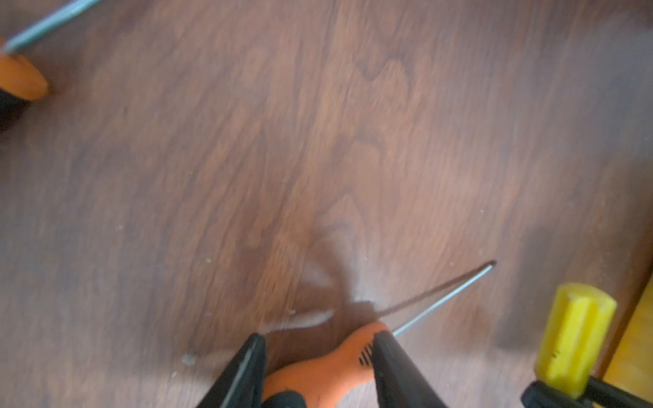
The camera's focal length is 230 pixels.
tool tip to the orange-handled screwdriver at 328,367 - 1.0 centimetres.
